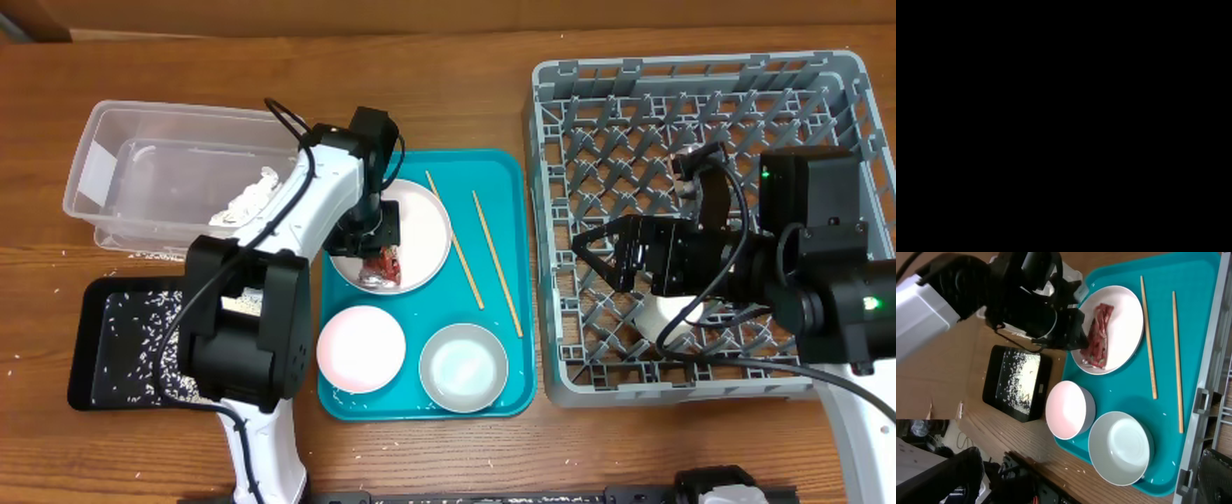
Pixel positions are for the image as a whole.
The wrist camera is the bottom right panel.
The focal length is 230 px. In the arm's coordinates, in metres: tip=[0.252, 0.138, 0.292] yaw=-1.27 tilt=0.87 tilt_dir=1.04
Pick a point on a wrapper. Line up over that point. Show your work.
Wrapper: at (1099, 336)
Going straight down, the gripper lands at: (1216, 431)
Gap right in the picture ~ -0.208 m
Gap up in the picture ~ 0.184 m
Picture right, in the arm's axes = (cos(yaw), sin(yaw)) = (cos(-1.27), sin(-1.27)) = (0.296, -0.955)
Picture up, in the arm's axes = (-sin(yaw), cos(yaw)) = (0.955, 0.296)
Move = gap right * picture right + gap up * picture up = -0.208 * (0.296, -0.955) + 0.184 * (0.955, 0.296) = (0.114, 0.253) m
New position = tip + move = (0.252, 0.138) + (0.114, 0.253) = (0.366, 0.391) m
Length of the move = sqrt(0.114**2 + 0.253**2) = 0.277 m
Lined up already (within 0.02 m)? 0.277 >= 0.02, so no
